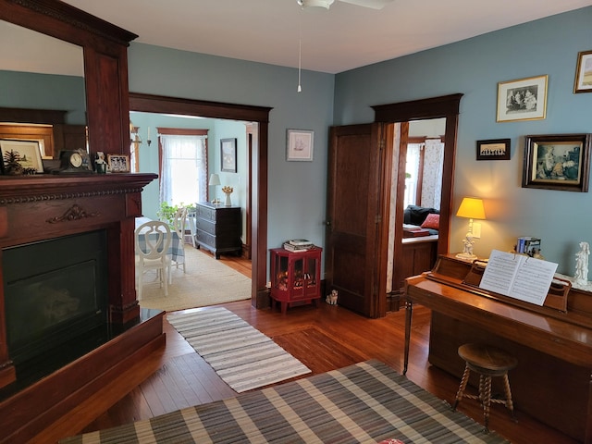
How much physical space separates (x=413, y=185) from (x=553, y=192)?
17.5 ft

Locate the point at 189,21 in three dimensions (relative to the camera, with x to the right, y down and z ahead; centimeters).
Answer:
(-84, -158, 324)

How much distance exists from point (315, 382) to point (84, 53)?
312cm

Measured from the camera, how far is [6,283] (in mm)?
2742

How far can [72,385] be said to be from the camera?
2820 mm

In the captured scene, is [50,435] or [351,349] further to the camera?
[351,349]

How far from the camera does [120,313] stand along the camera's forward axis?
357 cm

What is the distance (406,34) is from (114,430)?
3.65 meters

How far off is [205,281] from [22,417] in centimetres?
338

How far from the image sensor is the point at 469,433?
2609mm

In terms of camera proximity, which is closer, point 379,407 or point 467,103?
point 379,407

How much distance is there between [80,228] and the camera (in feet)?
10.1

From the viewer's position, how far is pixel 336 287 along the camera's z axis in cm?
511

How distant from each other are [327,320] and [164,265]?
84.9 inches

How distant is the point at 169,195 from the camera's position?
811 cm

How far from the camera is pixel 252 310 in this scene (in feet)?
15.6

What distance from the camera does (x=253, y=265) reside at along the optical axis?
4863 millimetres

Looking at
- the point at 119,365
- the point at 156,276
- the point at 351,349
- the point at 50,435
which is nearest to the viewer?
the point at 50,435

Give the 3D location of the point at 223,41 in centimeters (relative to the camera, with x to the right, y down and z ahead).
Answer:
(-66, -165, 376)

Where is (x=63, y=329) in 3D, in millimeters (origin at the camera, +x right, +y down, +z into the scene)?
(-1809, 838, 3205)

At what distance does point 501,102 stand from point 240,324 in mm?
3187

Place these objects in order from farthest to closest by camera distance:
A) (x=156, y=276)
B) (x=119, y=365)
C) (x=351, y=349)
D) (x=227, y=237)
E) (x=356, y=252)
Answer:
(x=227, y=237) > (x=156, y=276) > (x=356, y=252) > (x=351, y=349) > (x=119, y=365)

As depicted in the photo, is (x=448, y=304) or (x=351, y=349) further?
(x=351, y=349)
